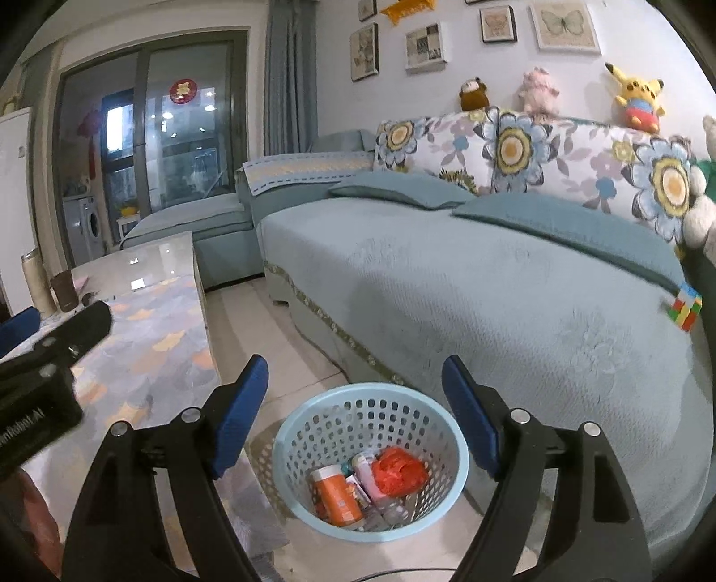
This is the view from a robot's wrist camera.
Distance of point column 440, row 427 from the lens?
Point column 440, row 427 sits about 38.3 cm away.
Say the depth of point column 522, row 323.
Around 31.7 cm.
Point column 563, row 261 or point column 559, row 436, farther from camera?
That would be point column 563, row 261.
Estimate the camera's range to point column 544, row 374.
I'd estimate 26.6 cm.
Please tell me the depth of point column 321, row 370 as seen from the camera.
Close to 84.5 cm.
Work out how far point column 333, row 203 is from the camera's viewpoint.
That's 104.9 cm.
If I drew a straight line from point column 333, row 203 to point column 321, row 370, how long would it be?
63.1 cm or so.
